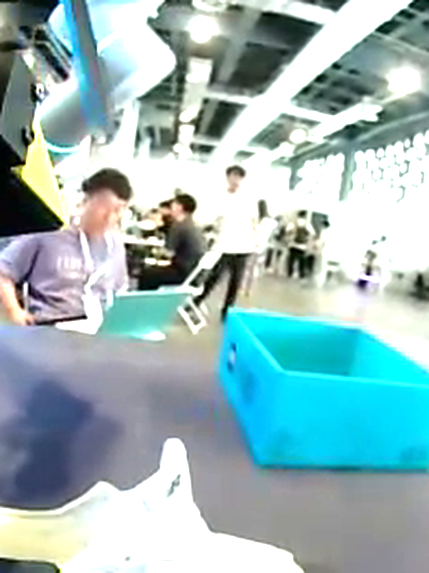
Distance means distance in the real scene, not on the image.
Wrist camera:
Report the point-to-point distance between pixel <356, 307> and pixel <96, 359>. About 5.51 m
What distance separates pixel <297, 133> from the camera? About 7.43 m
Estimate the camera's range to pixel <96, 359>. About 0.92 m
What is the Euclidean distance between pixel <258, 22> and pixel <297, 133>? About 2.12 m
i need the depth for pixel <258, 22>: About 5.94 m
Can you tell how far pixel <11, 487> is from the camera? About 0.45 m
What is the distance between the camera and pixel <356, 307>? About 5.99 m
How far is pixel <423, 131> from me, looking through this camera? About 6.74 m
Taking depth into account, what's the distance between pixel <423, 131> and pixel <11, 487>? About 7.82 m
